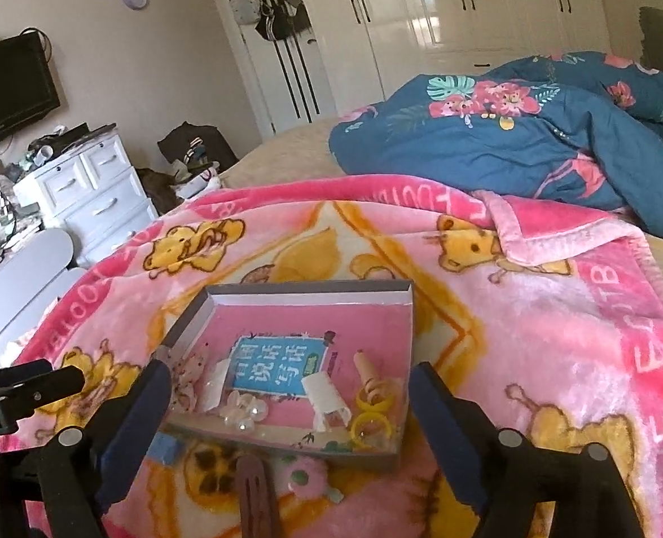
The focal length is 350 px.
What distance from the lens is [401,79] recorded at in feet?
7.591

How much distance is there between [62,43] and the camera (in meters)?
1.215

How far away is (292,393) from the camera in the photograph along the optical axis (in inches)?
13.97

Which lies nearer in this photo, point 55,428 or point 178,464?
point 178,464

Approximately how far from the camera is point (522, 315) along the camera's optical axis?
359mm

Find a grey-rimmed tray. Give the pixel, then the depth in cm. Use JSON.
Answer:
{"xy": [203, 311], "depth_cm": 48.7}

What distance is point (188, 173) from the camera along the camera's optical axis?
183.2cm

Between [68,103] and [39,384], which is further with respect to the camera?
[68,103]

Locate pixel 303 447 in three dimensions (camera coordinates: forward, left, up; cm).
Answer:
(29.6, 2.3, -16.9)

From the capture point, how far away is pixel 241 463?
266 millimetres

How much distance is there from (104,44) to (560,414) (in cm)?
260.7

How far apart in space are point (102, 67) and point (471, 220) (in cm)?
225.8

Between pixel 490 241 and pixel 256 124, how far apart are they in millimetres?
3420

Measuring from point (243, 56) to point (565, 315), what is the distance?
362.5 cm

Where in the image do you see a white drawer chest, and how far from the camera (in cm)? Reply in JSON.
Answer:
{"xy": [90, 193], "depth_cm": 127.5}

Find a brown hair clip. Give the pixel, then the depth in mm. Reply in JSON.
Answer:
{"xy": [257, 508], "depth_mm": 239}

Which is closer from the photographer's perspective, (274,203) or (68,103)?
(274,203)

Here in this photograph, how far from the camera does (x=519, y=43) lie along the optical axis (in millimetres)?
1853

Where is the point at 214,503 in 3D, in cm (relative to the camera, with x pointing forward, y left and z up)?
(25.2, 10.1, -21.6)

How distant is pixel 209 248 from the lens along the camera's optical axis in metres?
0.676
